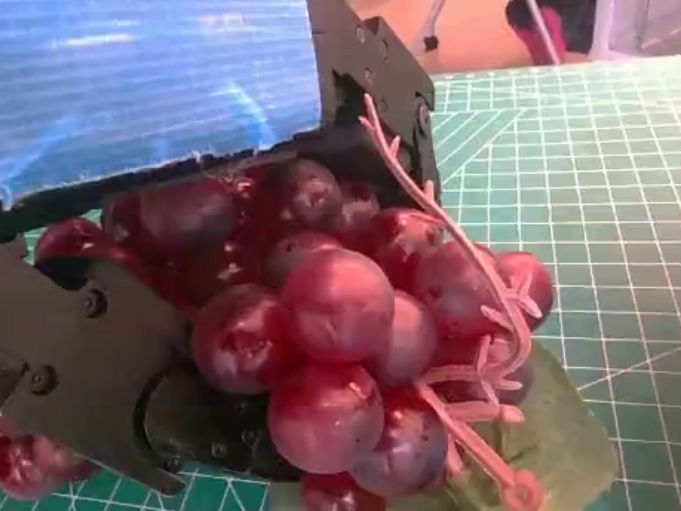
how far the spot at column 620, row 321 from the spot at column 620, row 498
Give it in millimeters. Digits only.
52
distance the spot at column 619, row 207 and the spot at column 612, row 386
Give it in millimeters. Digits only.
77
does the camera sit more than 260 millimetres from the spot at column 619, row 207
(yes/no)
No.
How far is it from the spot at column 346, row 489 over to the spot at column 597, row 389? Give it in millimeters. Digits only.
75
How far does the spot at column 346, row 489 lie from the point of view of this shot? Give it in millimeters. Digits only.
97
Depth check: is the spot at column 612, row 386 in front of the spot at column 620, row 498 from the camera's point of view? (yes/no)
No.
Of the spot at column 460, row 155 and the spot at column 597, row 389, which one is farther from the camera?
spot at column 460, row 155
